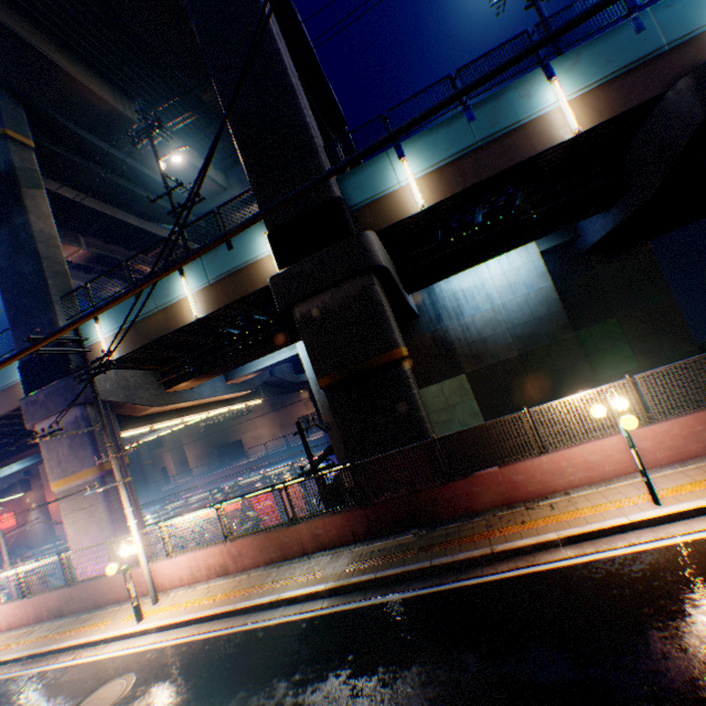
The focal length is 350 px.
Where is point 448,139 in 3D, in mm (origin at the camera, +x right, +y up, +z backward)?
(3256, 7285, -12047)

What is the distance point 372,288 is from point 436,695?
10010mm

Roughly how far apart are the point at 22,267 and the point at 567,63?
23.5 metres

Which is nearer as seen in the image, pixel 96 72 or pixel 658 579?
pixel 658 579

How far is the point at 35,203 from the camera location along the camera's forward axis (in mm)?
17188

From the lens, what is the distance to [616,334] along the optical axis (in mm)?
20219

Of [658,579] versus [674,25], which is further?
[674,25]

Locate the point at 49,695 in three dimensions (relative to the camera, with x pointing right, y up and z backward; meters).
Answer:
(-7.63, -8.60, -8.87)

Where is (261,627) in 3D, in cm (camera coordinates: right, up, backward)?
(-217, -653, -841)

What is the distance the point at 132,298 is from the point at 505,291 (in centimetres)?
1879

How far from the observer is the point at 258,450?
198 ft

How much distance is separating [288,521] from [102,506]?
987 centimetres

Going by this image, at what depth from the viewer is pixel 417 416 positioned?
460 inches

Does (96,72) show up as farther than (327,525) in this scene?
Yes

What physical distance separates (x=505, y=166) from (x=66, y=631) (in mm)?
21501

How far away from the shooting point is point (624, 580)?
586cm

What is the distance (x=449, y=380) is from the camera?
2056cm

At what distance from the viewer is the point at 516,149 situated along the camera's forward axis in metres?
11.5

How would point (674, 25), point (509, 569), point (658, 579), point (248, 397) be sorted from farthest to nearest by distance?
point (248, 397) → point (674, 25) → point (509, 569) → point (658, 579)

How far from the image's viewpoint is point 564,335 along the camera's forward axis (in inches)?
747

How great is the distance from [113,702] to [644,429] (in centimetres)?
1358

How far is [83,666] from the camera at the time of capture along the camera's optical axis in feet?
31.7

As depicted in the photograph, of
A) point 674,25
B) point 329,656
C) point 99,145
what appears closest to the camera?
point 329,656
